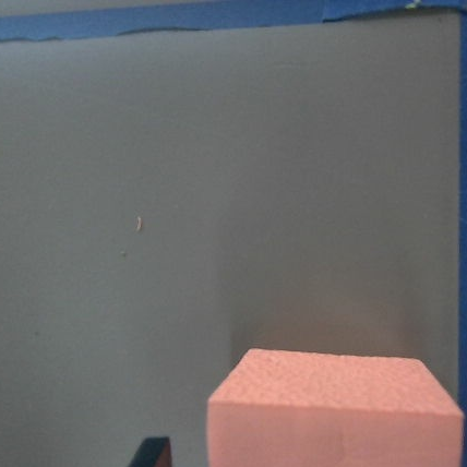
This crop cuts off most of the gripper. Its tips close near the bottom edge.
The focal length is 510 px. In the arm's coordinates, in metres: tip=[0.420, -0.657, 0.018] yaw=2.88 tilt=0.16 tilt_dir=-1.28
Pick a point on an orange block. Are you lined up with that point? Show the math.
Orange block: at (322, 439)
Where the gripper would land: (322, 445)
Offset right in the picture ≈ 0.001 m
Offset up in the picture ≈ 0.015 m
Picture right, in the arm's axes = (cos(yaw), sin(yaw)) = (cos(2.88), sin(2.88)) = (-0.966, 0.259)
Picture up, in the arm's axes = (-sin(yaw), cos(yaw)) = (-0.259, -0.966)
Move = offset right × picture right + offset up × picture up = 0.001 × (-0.966, 0.259) + 0.015 × (-0.259, -0.966) = (-0.005, -0.014) m
Goal = tip + move = (0.420, -0.657) + (-0.005, -0.014) = (0.415, -0.671) m
Length of the move = √((-0.005)² + (-0.014)²) = 0.015 m
Lined up (within 0.02 m)? 0.015 < 0.02, so yes
